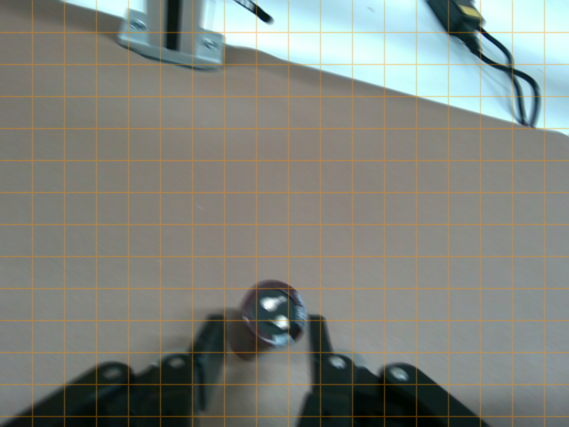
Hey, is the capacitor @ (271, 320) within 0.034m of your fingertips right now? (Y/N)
Y
